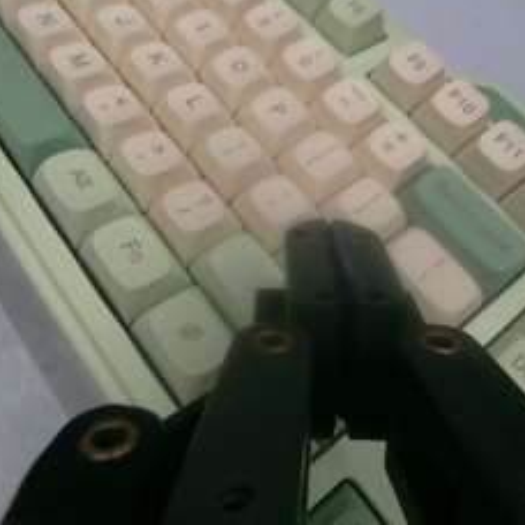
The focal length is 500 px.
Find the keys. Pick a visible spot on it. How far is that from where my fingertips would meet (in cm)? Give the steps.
Where the fingertips would meet: pixel (326, 277), depth ≈ 11.2 cm
Keys: pixel (284, 123), depth ≈ 13.9 cm
Forward = object depth - fingertip depth = 13.9 - 11.2 = 2.7 cm
Right of the fingertips ≈ -0.9 cm
Down from the fingertips ≈ -4.1 cm
Straight-line distance = √(forward² + right² + down²) = √(2.7² + (-0.9)² + (-4.1)²) = 5.0 cm
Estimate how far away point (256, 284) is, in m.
0.114
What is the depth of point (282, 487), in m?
0.049
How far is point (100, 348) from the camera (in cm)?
11.0
